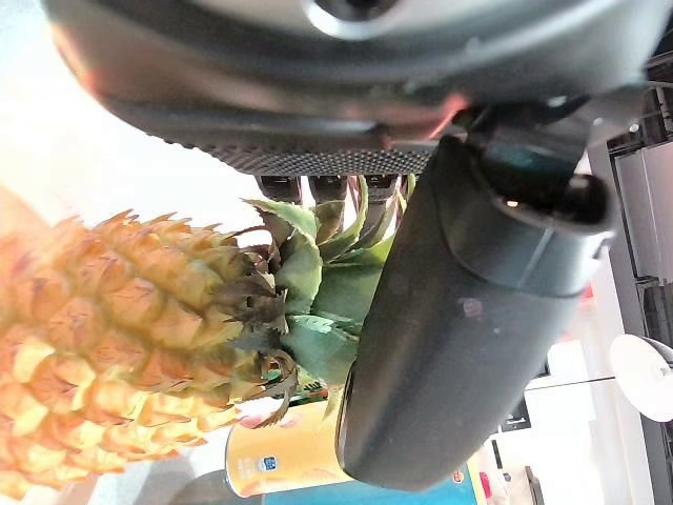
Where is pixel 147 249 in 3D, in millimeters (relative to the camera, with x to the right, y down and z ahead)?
(-71, -7, 111)

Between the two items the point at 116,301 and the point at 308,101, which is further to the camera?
the point at 116,301

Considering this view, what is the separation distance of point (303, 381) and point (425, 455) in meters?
0.050

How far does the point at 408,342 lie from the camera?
6.6 centimetres

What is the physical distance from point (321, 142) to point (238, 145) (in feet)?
0.058

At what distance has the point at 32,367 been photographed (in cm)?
9.3

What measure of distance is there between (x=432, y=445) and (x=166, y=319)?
0.089 meters

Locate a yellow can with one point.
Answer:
[274,463]

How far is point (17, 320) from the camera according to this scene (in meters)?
0.096

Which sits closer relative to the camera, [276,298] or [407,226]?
[407,226]

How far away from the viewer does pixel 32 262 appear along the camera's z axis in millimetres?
108

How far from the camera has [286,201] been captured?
0.113 meters

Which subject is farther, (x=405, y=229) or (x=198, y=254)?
(x=198, y=254)

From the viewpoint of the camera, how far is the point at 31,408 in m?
0.093

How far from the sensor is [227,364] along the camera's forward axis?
0.347ft

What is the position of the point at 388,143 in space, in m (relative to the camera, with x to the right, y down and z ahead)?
(0.008, -0.026, 0.066)

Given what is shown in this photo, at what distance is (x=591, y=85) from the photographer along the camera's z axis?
0.048 m

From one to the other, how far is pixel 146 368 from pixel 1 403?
0.037 metres

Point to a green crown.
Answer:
(306, 305)
